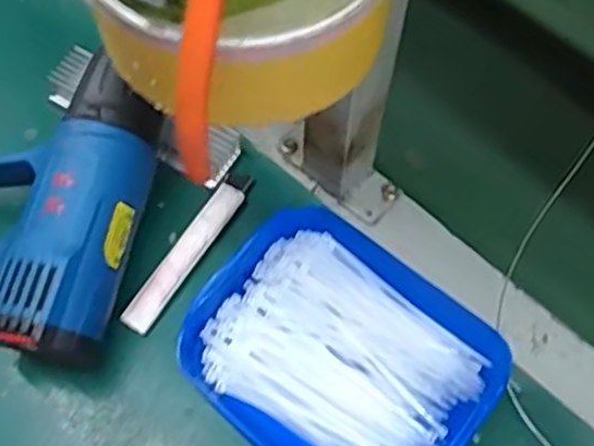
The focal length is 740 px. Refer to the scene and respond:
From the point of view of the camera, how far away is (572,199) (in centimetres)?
58.0

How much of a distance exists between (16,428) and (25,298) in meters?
0.101

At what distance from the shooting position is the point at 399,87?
0.568 m

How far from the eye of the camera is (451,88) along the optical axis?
57.4 cm

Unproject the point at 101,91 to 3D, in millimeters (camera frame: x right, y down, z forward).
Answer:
(-129, -88, 497)

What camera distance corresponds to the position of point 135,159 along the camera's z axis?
0.504 metres

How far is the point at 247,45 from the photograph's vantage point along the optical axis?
0.861 feet

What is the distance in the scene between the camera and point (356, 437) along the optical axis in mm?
485

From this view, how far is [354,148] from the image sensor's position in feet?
1.687

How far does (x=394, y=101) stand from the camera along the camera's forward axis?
569mm

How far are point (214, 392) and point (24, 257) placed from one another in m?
0.148

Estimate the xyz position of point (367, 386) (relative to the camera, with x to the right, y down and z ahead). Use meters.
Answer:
(0.048, 0.109, 0.496)

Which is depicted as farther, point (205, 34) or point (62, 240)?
point (62, 240)

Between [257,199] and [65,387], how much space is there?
19.0cm

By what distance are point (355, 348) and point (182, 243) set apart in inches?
5.77

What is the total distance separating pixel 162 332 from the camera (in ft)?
1.713

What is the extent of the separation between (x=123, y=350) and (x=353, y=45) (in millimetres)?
297

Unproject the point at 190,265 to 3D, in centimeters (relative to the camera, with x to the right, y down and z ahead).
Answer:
(-7.6, 3.0, 53.9)

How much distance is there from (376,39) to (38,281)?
25.9cm
